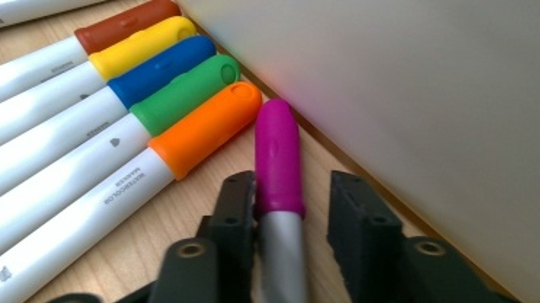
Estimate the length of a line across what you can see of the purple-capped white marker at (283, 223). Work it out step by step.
True span ≈ 1.2 cm
Opposite edges: (260, 225), (302, 223)
Span in pixels = √((302 - 260)² + (225 - 223)²) = 42 px
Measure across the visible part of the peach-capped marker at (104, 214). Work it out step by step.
True span ≈ 1.4 cm
Opposite edges: (88, 193), (114, 226)
Span in pixels = √((114 - 88)² + (226 - 193)²) = 42 px
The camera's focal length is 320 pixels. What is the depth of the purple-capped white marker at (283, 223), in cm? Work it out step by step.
Depth = focal length · true span / span in pixels = 320 · 1.2 / 42 = 9.1 cm
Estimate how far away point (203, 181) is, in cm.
12.0
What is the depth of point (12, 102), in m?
0.120
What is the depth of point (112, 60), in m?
0.129
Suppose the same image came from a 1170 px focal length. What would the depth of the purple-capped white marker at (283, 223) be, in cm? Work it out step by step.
Depth = focal length · true span / span in pixels = 1170 · 1.2 / 42 = 33.4 cm
